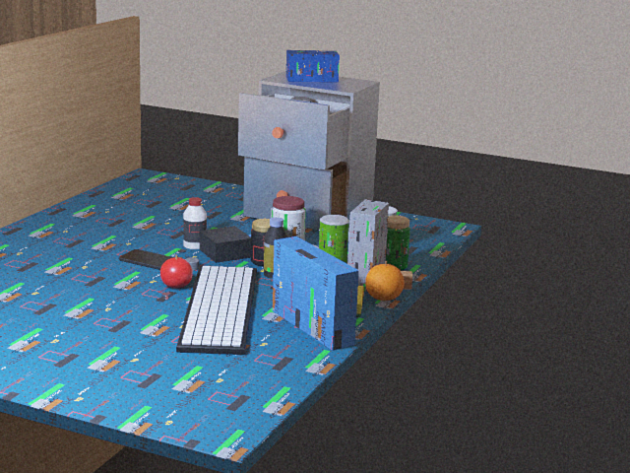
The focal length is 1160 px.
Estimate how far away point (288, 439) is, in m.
3.66
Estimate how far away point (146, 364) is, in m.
2.15
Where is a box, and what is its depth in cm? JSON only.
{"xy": [367, 237], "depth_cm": 249.7}
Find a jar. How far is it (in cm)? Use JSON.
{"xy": [398, 241], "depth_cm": 263.3}
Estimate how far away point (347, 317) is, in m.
2.24
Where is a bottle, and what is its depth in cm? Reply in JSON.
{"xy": [194, 223], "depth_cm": 273.2}
